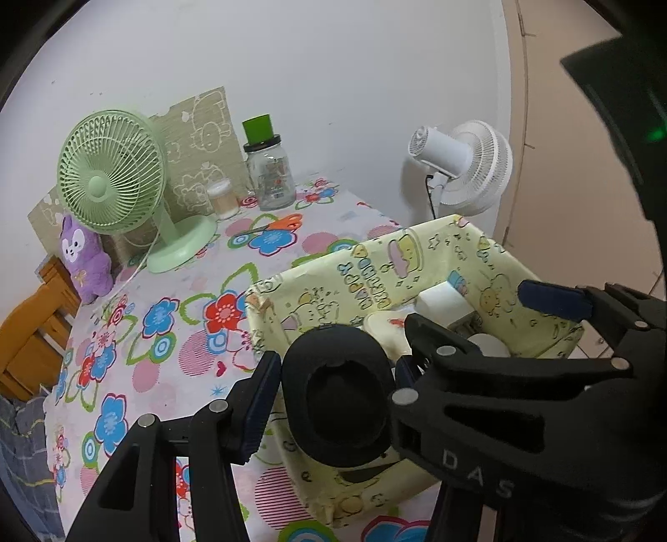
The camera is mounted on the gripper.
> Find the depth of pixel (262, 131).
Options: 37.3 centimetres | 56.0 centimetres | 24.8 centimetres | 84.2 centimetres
37.3 centimetres
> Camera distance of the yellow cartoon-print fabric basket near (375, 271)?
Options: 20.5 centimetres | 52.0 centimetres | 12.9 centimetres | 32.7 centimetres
20.5 centimetres
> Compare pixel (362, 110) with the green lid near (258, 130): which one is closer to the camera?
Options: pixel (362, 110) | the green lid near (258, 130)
the green lid near (258, 130)
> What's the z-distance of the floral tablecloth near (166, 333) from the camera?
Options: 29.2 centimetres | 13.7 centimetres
29.2 centimetres
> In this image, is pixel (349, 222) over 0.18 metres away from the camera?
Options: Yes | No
Yes
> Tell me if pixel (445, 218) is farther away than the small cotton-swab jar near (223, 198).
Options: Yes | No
No
